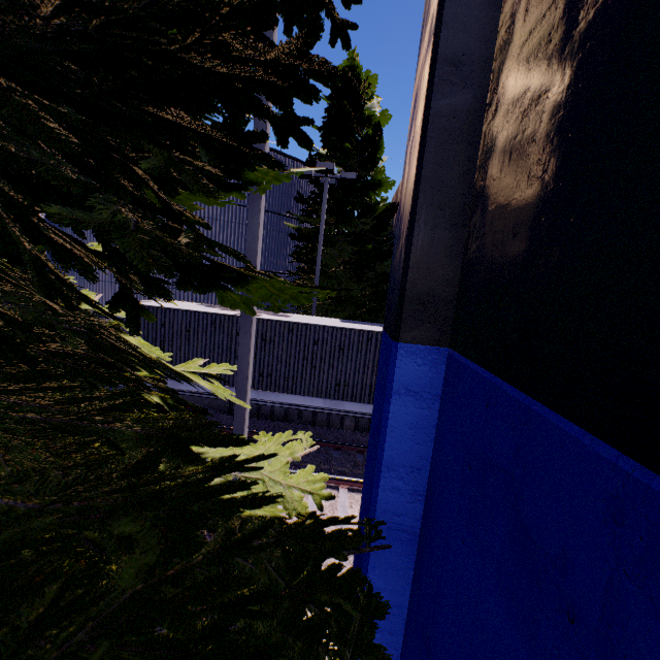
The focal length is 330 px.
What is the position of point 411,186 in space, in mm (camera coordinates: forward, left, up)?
(2963, -736, 1292)

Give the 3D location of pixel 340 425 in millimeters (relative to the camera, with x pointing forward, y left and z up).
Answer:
(10719, -352, -3098)

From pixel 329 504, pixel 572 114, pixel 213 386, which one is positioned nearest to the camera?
pixel 572 114

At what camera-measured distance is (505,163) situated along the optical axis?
223 centimetres

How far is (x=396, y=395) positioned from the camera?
3.09 m

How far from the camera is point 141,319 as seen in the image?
10.8 meters

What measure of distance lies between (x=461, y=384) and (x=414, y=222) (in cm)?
143

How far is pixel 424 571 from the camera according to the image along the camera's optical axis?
9.77 ft

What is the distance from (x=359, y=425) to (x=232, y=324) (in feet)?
17.2

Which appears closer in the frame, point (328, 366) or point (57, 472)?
point (57, 472)

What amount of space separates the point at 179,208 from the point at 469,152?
2427 mm

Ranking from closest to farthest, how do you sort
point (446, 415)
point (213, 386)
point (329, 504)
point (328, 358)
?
point (446, 415)
point (213, 386)
point (329, 504)
point (328, 358)

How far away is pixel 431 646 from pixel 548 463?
2223 millimetres

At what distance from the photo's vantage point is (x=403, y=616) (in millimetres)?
3389

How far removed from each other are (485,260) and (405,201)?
120 centimetres

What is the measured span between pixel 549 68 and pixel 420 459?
302cm

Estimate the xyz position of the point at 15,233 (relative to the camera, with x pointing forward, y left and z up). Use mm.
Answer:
(2248, 2139, 657)

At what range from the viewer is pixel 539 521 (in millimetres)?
1473

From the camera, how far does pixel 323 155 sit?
1564 centimetres

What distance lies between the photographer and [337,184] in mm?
15180

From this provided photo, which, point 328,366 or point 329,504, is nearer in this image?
point 329,504

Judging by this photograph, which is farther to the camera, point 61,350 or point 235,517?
point 235,517

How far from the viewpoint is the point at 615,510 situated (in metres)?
1.10
